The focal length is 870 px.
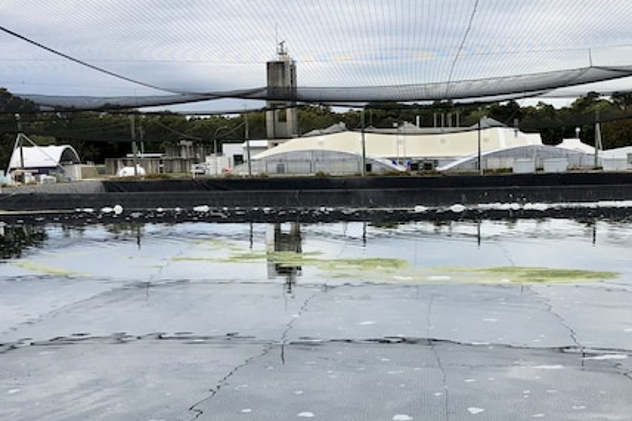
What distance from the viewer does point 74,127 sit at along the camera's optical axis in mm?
51072

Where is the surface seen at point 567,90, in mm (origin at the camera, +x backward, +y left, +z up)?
(-26335, -7652, 3628)

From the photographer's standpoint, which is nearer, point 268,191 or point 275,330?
point 275,330

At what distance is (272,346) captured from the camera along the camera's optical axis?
6.75 m

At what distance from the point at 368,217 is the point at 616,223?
591cm

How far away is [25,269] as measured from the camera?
1235cm

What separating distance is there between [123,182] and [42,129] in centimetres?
705

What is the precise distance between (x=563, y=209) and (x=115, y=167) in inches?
1923

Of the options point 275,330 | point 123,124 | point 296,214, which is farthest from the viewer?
point 123,124

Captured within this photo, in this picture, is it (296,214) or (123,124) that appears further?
(123,124)

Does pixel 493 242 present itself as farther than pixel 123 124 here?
No

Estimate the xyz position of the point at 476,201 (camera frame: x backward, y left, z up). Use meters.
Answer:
(-27.31, -5.07, 0.28)

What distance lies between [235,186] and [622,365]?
1043 inches

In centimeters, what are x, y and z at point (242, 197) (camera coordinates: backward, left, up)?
(-2931, 240, 42)

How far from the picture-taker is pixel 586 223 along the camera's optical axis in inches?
734

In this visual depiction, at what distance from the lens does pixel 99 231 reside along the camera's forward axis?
19.2 meters

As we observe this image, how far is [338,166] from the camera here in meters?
66.2

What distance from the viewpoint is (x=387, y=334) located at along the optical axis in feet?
23.2

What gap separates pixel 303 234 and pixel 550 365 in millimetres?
11334

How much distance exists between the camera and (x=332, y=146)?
67461mm

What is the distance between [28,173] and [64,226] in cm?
4406

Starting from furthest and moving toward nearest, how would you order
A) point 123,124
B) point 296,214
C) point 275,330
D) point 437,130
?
point 437,130
point 123,124
point 296,214
point 275,330

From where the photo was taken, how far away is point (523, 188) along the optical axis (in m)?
28.3
